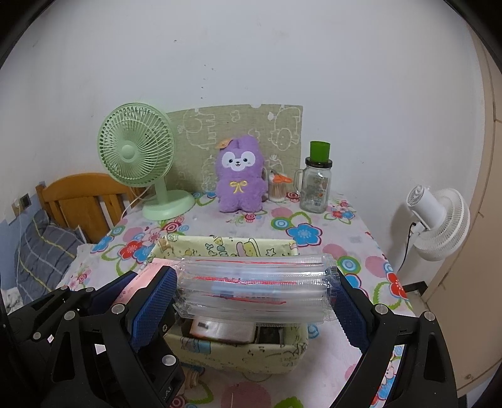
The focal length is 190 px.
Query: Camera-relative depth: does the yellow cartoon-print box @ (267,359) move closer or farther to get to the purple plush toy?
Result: farther
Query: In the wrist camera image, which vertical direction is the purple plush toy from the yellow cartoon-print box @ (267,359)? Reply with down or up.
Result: up
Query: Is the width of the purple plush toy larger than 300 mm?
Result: No
